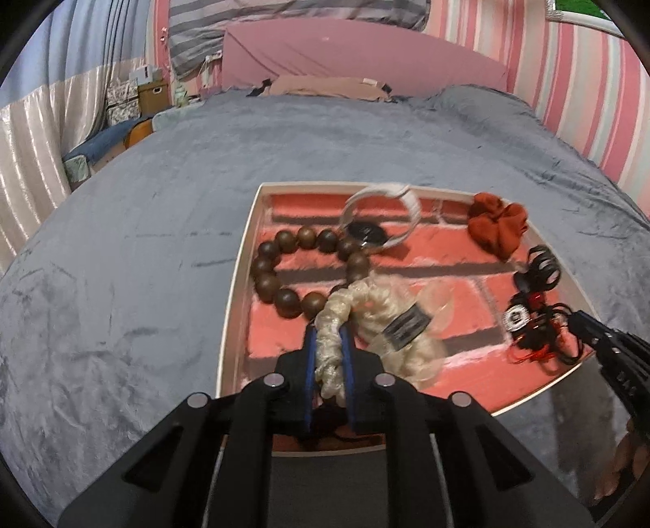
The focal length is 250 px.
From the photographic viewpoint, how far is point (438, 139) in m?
0.597

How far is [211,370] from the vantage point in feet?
0.452

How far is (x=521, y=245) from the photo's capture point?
25.6 centimetres

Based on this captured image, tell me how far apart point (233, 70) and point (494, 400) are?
1.865 metres

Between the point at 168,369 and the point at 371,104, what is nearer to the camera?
the point at 168,369

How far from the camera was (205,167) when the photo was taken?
356 mm

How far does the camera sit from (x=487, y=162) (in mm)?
514

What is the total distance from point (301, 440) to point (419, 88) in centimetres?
176.6

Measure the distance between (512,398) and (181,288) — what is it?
0.272 metres

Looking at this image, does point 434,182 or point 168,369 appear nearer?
point 168,369

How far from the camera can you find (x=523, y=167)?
0.527m

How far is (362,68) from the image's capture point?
1184mm

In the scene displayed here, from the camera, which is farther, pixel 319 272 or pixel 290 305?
pixel 319 272

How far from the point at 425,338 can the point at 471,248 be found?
0.174m

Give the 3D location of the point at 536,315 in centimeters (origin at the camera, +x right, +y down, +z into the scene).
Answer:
(18.2, 4.3, 15.7)

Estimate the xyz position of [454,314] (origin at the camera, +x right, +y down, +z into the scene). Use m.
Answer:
(0.103, 0.038, 0.179)

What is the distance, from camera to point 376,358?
93 millimetres

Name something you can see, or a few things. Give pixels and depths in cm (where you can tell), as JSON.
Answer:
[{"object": "shallow white-rimmed tray", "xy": [237, 284], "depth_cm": 15.2}, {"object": "grey-blue bedspread", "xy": [142, 251], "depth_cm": 20.9}, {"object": "rust-orange scrunchie", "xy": [497, 226], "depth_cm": 22.4}, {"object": "white bangle", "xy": [385, 212]}, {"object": "cream satin scrunchie", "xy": [365, 308], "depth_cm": 12.6}]
